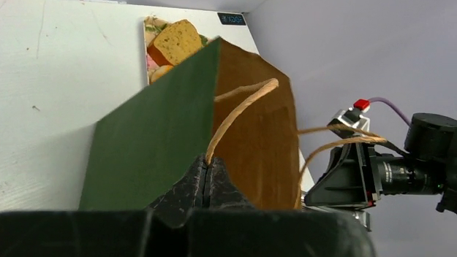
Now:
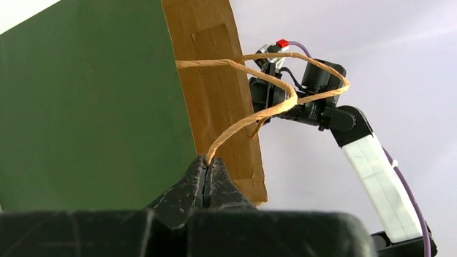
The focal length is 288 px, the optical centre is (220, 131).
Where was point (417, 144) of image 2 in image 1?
out of view
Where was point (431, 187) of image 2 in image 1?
out of view
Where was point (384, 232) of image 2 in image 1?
out of view
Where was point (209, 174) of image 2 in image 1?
on the gripper
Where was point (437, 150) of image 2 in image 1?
out of view
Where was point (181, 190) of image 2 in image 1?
on the gripper
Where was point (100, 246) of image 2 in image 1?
on the gripper
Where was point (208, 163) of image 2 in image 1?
on the gripper
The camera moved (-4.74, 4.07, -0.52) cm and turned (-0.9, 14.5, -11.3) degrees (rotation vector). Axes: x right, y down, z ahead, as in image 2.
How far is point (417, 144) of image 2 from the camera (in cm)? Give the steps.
Match in image 1: out of view, so can't triangulate
Estimated depth ≈ 67.6 cm
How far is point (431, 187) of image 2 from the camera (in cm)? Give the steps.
Match in image 1: out of view, so can't triangulate
Estimated depth ≈ 67.8 cm
